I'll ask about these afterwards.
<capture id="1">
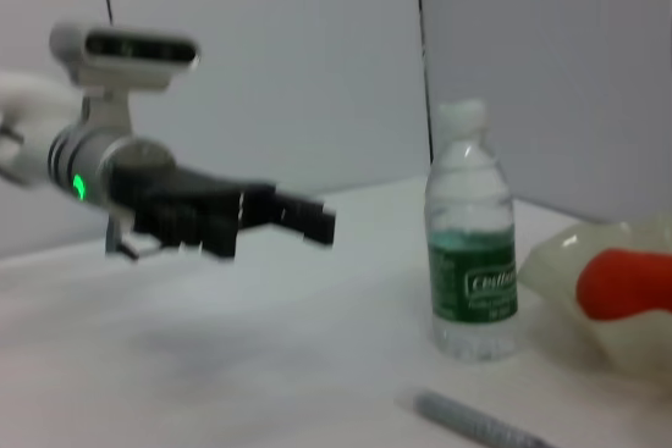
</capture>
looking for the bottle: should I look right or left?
right

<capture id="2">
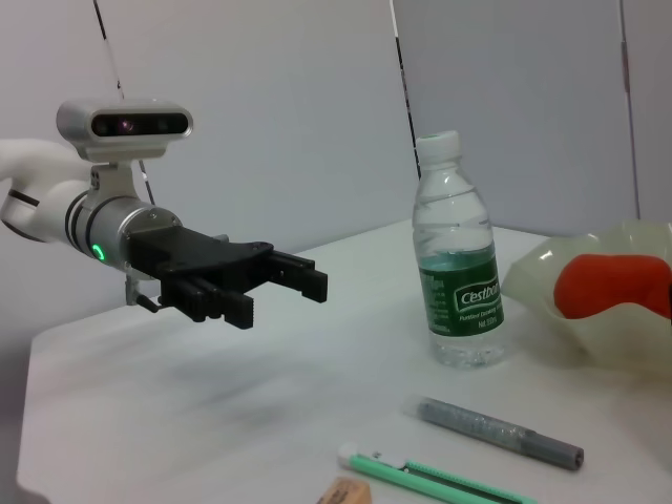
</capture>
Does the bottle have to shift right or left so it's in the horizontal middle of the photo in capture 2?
left

